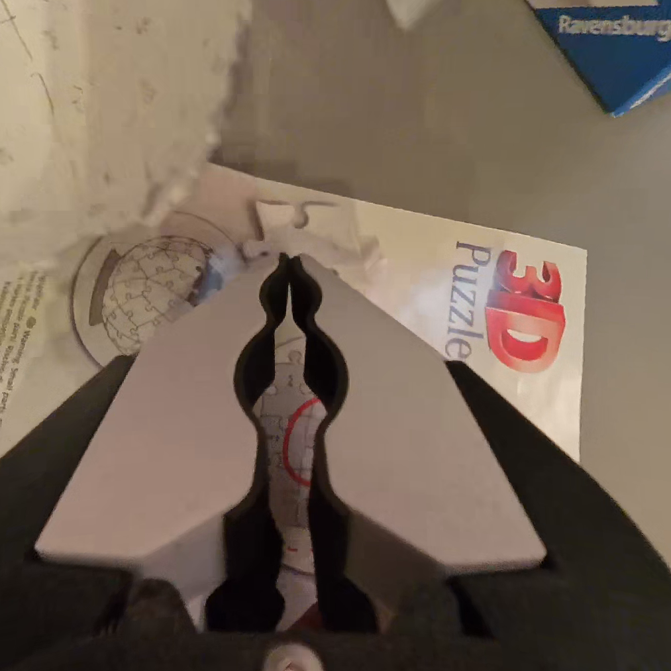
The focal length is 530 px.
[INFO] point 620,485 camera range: 16.1 centimeters
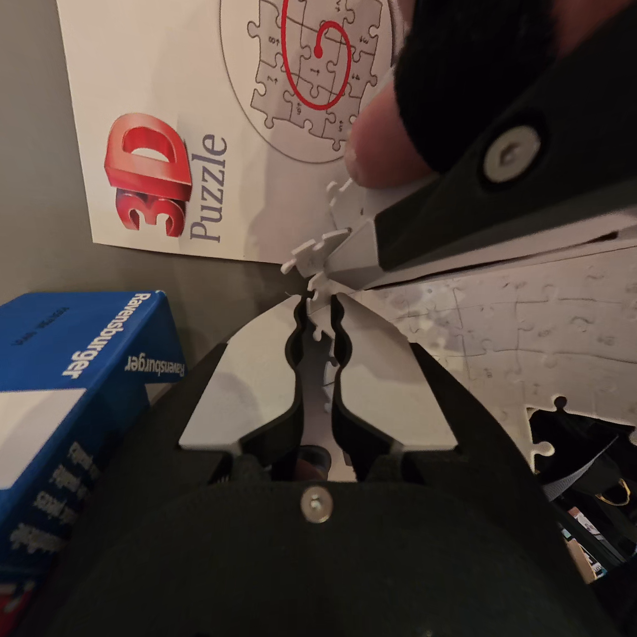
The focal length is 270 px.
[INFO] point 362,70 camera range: 10.1 centimeters
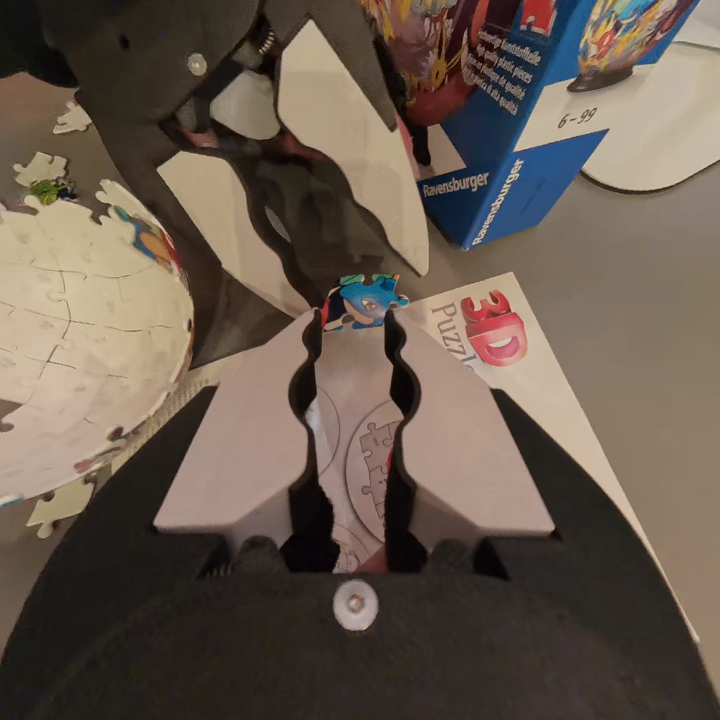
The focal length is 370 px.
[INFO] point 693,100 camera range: 18.7 centimeters
